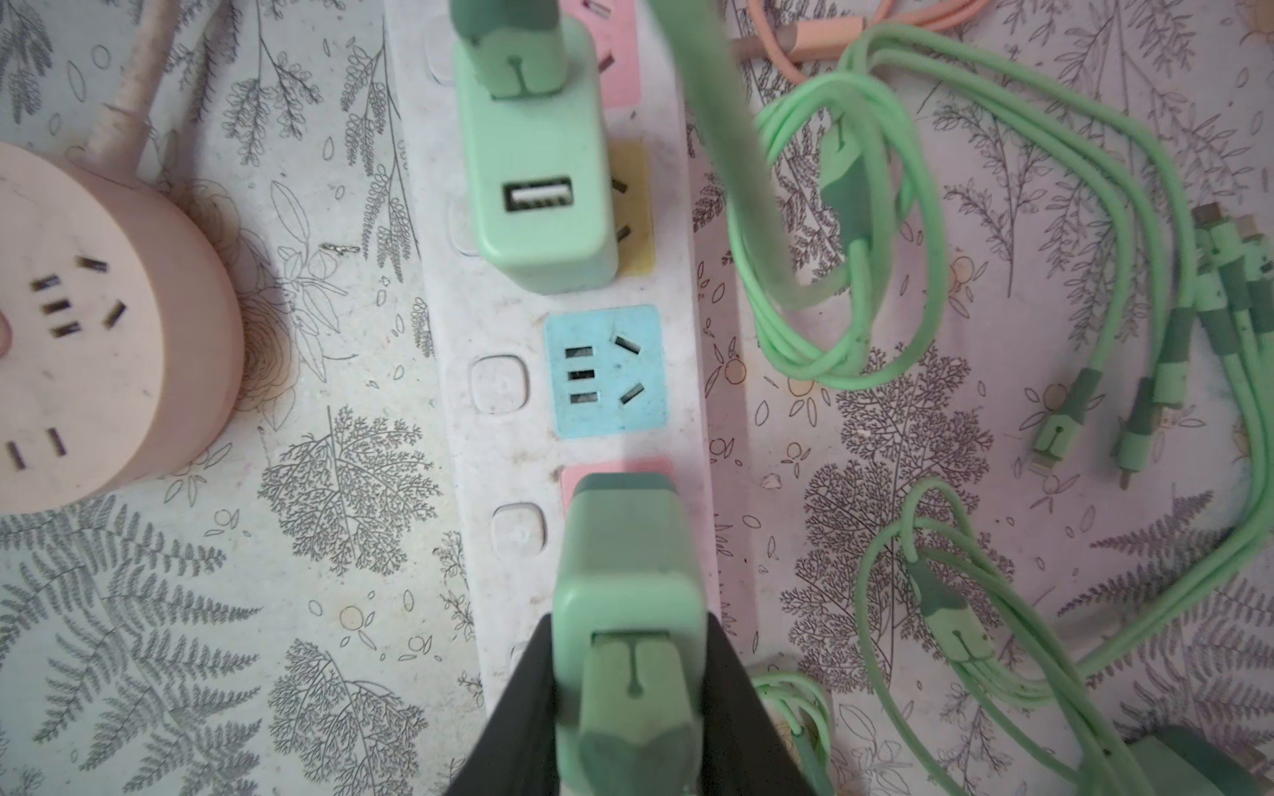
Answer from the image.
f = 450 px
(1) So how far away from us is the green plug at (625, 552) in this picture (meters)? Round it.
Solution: approximately 0.08 meters
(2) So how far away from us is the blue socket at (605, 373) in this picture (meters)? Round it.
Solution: approximately 0.13 meters
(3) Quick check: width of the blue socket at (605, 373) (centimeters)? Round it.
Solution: approximately 3 centimeters
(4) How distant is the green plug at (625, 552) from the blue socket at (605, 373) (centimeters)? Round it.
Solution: approximately 6 centimeters
